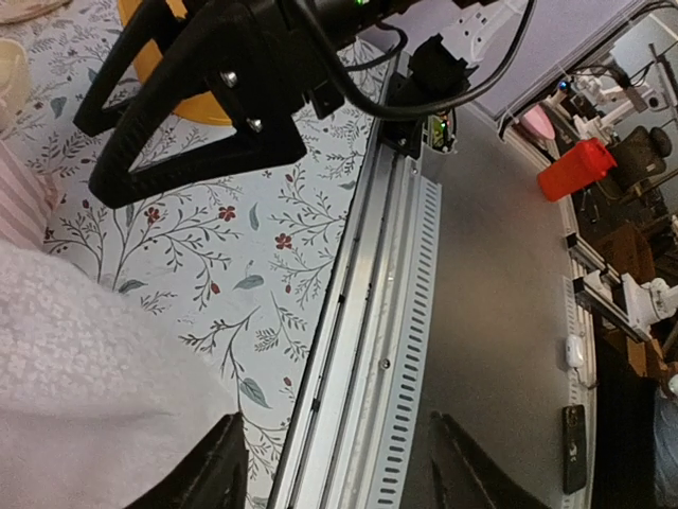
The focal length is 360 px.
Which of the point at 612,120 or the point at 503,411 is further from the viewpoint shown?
the point at 612,120

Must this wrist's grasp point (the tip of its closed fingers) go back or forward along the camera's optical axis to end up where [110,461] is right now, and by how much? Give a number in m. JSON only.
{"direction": "forward", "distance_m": 0.108}

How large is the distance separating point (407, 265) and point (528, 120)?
0.604 meters

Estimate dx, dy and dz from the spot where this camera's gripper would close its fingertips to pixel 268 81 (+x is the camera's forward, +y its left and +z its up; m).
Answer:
(0.015, 0.022, 0.107)

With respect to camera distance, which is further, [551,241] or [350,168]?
[551,241]

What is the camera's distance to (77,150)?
0.289 m

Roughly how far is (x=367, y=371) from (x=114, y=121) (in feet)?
0.990

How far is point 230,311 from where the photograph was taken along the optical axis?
30.6cm

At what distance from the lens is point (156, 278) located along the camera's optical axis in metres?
0.286

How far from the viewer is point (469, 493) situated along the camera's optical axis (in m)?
0.060

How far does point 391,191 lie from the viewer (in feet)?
1.515

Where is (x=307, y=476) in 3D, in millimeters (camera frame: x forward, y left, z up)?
(273, 24, -198)

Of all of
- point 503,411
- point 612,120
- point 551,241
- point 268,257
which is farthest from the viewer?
point 612,120

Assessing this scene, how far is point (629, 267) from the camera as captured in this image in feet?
5.684

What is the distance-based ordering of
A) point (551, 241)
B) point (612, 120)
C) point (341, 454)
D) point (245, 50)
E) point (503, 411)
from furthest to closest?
point (612, 120) → point (551, 241) → point (503, 411) → point (341, 454) → point (245, 50)

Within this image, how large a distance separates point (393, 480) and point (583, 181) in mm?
680

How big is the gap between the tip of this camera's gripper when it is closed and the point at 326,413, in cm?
23.4

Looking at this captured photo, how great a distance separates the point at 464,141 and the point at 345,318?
0.432 meters

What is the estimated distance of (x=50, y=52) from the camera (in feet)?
1.000

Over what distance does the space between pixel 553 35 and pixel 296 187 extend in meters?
0.607

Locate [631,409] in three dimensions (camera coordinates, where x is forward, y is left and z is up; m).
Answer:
(0.584, -0.685, -0.370)

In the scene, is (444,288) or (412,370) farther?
(444,288)

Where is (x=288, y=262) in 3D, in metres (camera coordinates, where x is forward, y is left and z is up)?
(0.353, 0.046, -0.012)

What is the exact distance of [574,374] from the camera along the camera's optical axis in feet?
1.671

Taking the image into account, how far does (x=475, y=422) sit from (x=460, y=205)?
1.017 feet

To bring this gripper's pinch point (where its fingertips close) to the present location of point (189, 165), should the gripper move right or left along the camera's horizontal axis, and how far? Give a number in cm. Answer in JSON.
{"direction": "left", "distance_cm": 5.4}

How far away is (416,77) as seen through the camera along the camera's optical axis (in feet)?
1.573
